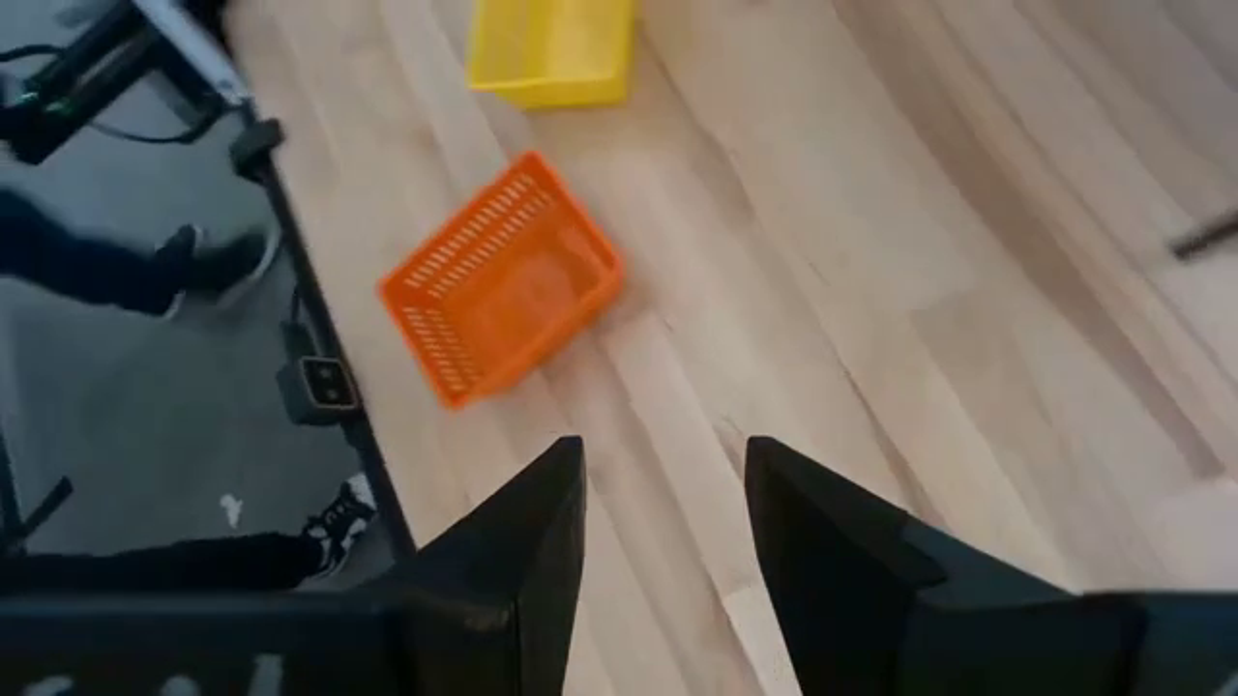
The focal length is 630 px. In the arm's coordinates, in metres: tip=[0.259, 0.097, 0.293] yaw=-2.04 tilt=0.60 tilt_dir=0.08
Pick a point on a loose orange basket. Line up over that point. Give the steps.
Loose orange basket: at (500, 281)
Where the gripper would land: (796, 449)
Offset right in the picture ≈ -0.213 m
Offset up in the picture ≈ 0.124 m
Picture right, in the arm's axes = (cos(yaw), sin(yaw)) = (cos(-2.04), sin(-2.04)) = (-0.452, -0.892)
Picture up, in the arm's axes = (-sin(yaw), cos(yaw)) = (0.892, -0.452)
Move = offset right × picture right + offset up × picture up = -0.213 × (-0.452, -0.892) + 0.124 × (0.892, -0.452) = (0.207, 0.134) m
Goal = tip + move = (0.259, 0.097) + (0.207, 0.134) = (0.466, 0.231) m
Distance to move = √(0.207² + 0.134²) = 0.247 m
Lined up before the move (within 0.02 m)? 0.247 ≥ 0.02, so no
